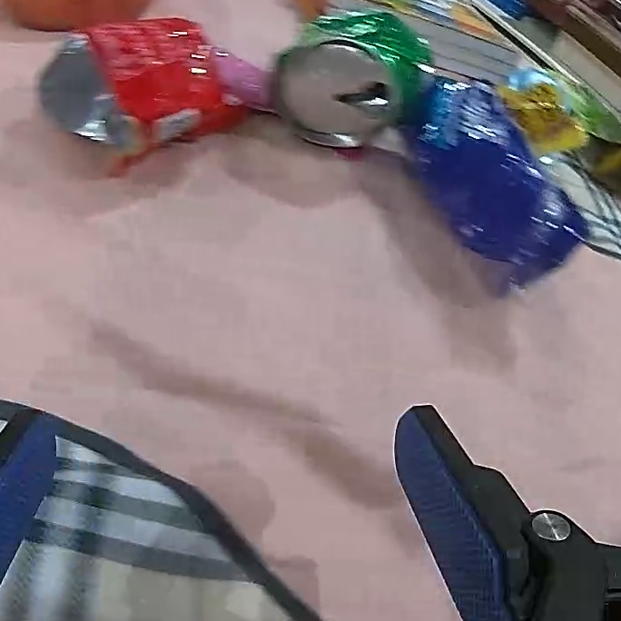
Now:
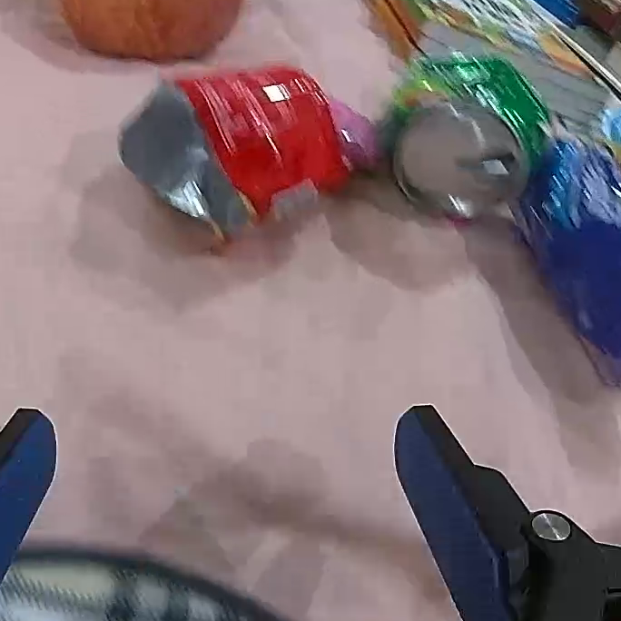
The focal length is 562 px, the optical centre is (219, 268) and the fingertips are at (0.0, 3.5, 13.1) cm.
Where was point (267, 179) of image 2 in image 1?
[154, 105]
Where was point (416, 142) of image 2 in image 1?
[298, 82]
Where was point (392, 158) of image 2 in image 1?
[279, 98]
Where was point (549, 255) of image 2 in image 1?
[427, 175]
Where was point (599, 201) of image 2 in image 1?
[475, 125]
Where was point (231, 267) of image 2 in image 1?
[129, 186]
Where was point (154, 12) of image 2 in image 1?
out of view
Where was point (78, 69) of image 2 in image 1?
[9, 40]
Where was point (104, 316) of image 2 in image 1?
[15, 224]
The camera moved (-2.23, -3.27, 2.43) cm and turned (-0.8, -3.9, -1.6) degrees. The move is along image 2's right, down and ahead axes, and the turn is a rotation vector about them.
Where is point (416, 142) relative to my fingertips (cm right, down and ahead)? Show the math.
In image 1: (298, 82)
Lens distortion: too large to triangulate
Estimated depth: about 19.5 cm
Right of the camera: about 7.3 cm
Down from the camera: about -4.6 cm
From the fingertips = (right, down, depth) - fingertips = (7.3, -4.6, 19.5) - (0.0, 3.5, 13.1) = (7.3, -8.1, 6.4) cm
Between the fingers? no
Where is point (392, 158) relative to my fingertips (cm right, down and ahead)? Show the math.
In image 1: (279, 98)
Lens distortion: too large to triangulate
Estimated depth: about 21.1 cm
Right of the camera: about 6.8 cm
Down from the camera: about -4.3 cm
From the fingertips = (right, down, depth) - fingertips = (6.8, -4.3, 21.1) - (0.0, 3.5, 13.1) = (6.8, -7.8, 8.0) cm
Between the fingers? no
